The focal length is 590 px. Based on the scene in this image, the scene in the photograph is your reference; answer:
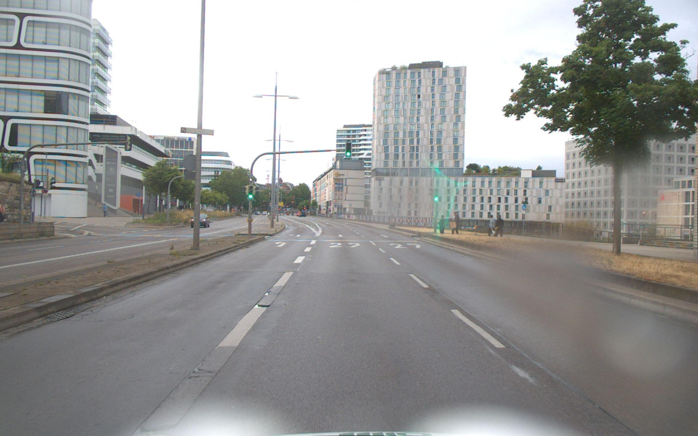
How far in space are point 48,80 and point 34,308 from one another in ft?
206

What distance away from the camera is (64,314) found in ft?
30.2

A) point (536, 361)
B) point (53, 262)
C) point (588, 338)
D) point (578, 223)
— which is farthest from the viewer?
point (578, 223)

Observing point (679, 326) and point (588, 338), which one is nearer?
point (588, 338)

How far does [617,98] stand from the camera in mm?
19057

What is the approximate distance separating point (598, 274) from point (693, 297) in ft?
11.6

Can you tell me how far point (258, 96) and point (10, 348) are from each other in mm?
52134

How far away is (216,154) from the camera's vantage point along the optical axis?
2220 centimetres

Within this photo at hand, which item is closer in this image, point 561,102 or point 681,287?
point 681,287

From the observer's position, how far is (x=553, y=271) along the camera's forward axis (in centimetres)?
1481

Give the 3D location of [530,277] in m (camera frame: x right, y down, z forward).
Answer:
(4.49, 1.54, 14.94)

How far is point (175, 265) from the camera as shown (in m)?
16.3

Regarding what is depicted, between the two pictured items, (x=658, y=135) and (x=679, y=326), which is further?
(x=658, y=135)

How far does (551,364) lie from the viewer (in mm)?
6349

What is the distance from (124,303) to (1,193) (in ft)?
102

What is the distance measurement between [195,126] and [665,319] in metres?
17.2

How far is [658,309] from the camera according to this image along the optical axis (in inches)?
384

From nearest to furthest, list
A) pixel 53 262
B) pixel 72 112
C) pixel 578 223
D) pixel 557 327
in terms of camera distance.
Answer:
pixel 557 327 < pixel 53 262 < pixel 578 223 < pixel 72 112

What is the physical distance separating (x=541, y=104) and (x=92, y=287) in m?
16.3

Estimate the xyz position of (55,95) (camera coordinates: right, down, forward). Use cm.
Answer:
(-3247, -1227, 6356)

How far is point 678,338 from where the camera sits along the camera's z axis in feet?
25.1

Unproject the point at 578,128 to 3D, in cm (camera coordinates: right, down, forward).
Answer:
(925, -340, 2421)

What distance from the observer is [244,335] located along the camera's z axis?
7726mm
